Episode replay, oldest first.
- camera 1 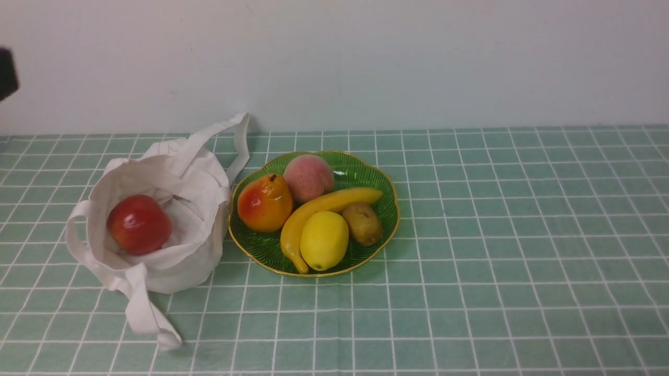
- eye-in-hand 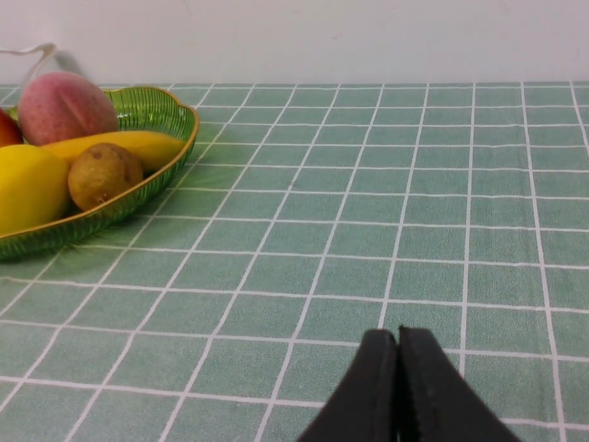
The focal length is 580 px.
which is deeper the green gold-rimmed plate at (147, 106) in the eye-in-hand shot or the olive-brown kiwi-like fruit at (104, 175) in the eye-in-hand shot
The green gold-rimmed plate
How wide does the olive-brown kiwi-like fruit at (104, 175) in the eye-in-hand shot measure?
52 millimeters
